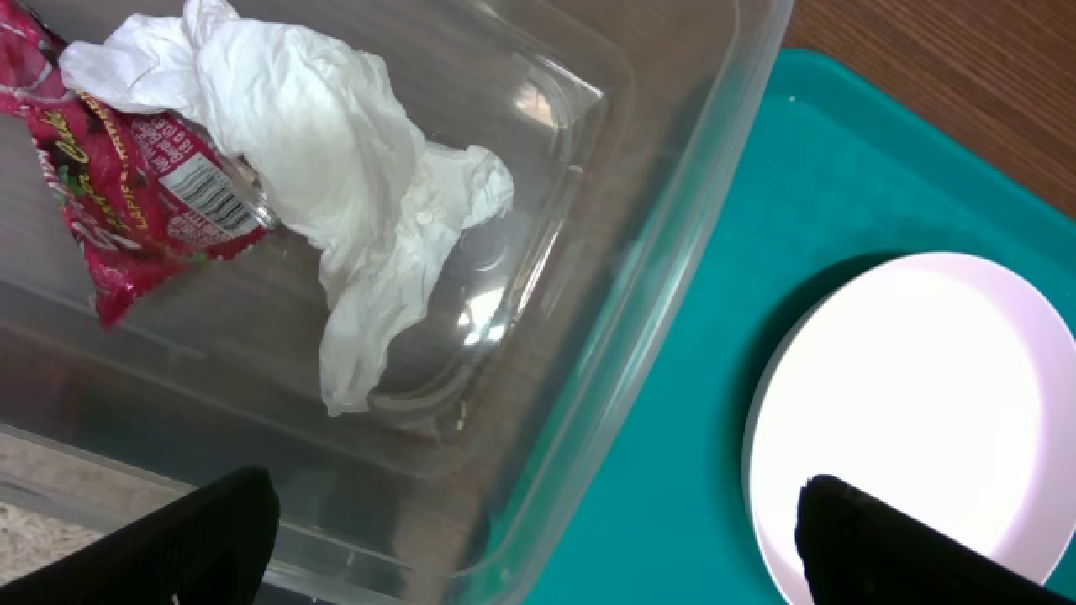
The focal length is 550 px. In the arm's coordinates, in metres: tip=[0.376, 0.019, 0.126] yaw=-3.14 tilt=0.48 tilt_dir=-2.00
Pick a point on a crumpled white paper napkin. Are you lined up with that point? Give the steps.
Crumpled white paper napkin: at (337, 185)
Where the gripper would land: (468, 377)
Offset right in the image ≈ -0.045 m
Offset up in the image ≈ 0.066 m
Image right, in the arm's axes = (cos(yaw), sin(yaw)) = (cos(-3.14), sin(-3.14)) = (-1.000, -0.002)
Image up, in the arm's axes = (-sin(yaw), cos(yaw)) = (0.002, -1.000)
Move = offset right × image right + offset up × image up = -0.045 × (-1.000, -0.002) + 0.066 × (0.002, -1.000) = (0.045, -0.066) m
New position = tip + move = (0.376, 0.019) + (0.045, -0.066) = (0.421, -0.047) m
Distance to move = √(0.045² + (-0.066)²) = 0.080 m
Lined up (within 0.02 m)? 0.080 ≥ 0.02, so no
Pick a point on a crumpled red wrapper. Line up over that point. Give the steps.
Crumpled red wrapper: at (137, 185)
Where the gripper would land: (468, 377)
Offset right in the image ≈ -0.106 m
Offset up in the image ≈ 0.067 m
Image right, in the arm's axes = (cos(yaw), sin(yaw)) = (cos(-3.14), sin(-3.14)) = (-1.000, -0.002)
Image up, in the arm's axes = (-sin(yaw), cos(yaw)) = (0.002, -1.000)
Move = offset right × image right + offset up × image up = -0.106 × (-1.000, -0.002) + 0.067 × (0.002, -1.000) = (0.106, -0.067) m
New position = tip + move = (0.376, 0.019) + (0.106, -0.067) = (0.482, -0.048) m
Distance to move = √(0.106² + (-0.067)²) = 0.125 m
Lined up already (within 0.02 m)? 0.125 ≥ 0.02, so no
